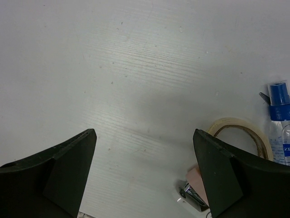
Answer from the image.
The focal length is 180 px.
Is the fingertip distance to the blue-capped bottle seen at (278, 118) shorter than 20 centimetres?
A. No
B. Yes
B.
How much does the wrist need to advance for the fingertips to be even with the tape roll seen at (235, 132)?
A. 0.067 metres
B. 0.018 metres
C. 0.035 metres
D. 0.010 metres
C.
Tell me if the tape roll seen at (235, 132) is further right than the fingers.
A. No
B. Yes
B.
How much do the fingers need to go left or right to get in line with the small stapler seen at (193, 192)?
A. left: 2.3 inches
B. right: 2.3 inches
B.
